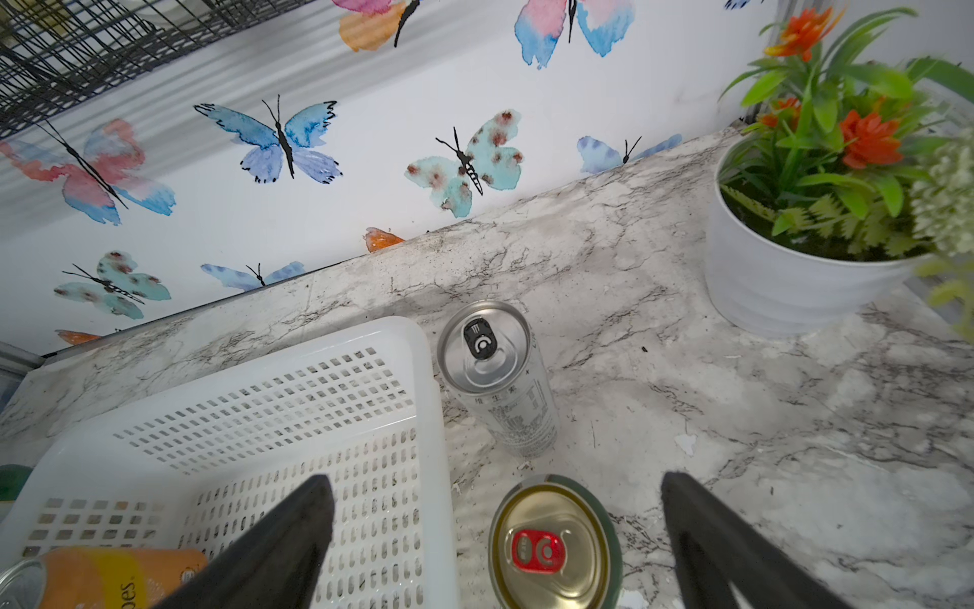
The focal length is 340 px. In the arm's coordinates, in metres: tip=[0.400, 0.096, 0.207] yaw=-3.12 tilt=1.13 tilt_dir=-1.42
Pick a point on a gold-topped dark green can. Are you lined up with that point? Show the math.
Gold-topped dark green can: pixel (554, 544)
Spot straight below the gripper: (536, 531)
Offset right in the image ≈ 0.007 m
Offset up in the image ≈ -0.004 m
Image right, in the arm's axes = (cos(yaw), sin(yaw)) = (cos(-3.12), sin(-3.12)) = (-1.000, -0.022)
Image up, in the arm's axes = (-sin(yaw), cos(yaw)) = (0.022, -1.000)
Move = offset right × image right + offset up × image up = 0.007 × (-1.000, -0.022) + (-0.004) × (0.022, -1.000) = (-0.007, 0.004) m
New position = tip + move = (0.400, 0.096) + (-0.007, 0.004) = (0.393, 0.100) m
Distance to move = √((-0.007)² + 0.004²) = 0.008 m
Lined up (within 0.02 m)? 0.008 < 0.02, so yes
